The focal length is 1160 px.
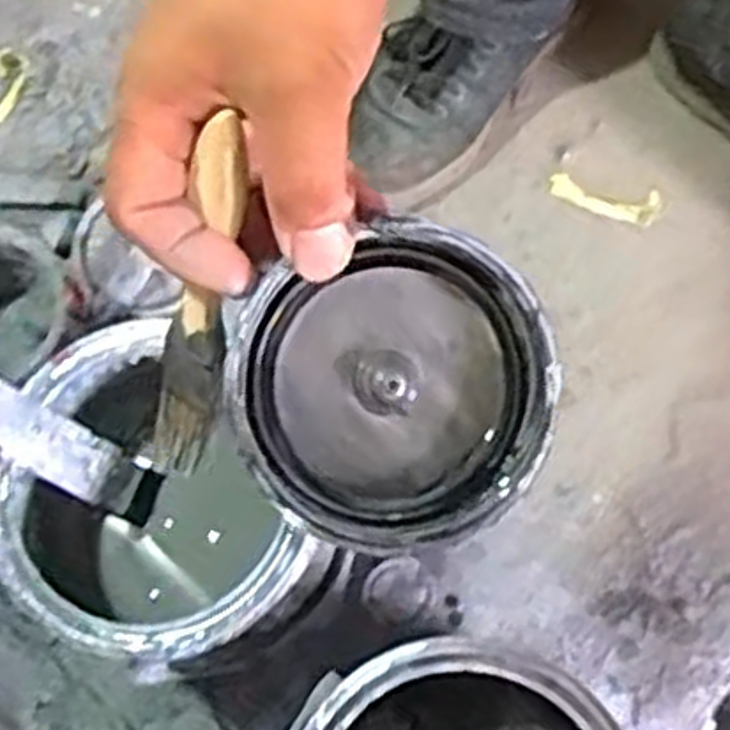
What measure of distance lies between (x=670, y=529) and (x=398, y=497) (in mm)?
421

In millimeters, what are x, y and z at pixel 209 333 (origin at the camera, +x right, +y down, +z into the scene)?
(-51, -11, 379)

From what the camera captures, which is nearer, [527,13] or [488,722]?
[488,722]

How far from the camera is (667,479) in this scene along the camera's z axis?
0.744 m

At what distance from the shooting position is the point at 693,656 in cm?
72.1

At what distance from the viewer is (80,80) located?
858mm

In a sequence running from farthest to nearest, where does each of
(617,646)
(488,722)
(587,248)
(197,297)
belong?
(587,248) > (617,646) > (488,722) > (197,297)

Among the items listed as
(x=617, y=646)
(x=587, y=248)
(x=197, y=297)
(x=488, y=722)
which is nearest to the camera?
(x=197, y=297)

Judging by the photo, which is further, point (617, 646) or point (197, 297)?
point (617, 646)

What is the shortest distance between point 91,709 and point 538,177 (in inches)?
18.12

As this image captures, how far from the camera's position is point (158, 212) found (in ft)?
1.094

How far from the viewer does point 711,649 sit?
722 millimetres

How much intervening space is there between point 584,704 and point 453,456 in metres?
0.220

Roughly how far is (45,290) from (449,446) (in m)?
0.409

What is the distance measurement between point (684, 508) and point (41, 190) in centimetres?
49.3

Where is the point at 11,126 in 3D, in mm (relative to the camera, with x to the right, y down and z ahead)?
(-263, -178, 854)

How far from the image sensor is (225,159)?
1.055 feet

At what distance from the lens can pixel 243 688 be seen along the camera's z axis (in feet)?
2.395

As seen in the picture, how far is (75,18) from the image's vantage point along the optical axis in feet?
2.891

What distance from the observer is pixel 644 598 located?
0.729 meters

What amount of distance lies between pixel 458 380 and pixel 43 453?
0.950 feet

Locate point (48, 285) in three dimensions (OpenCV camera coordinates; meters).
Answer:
(-0.191, -0.048, 0.697)

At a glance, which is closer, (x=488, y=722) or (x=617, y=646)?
(x=488, y=722)
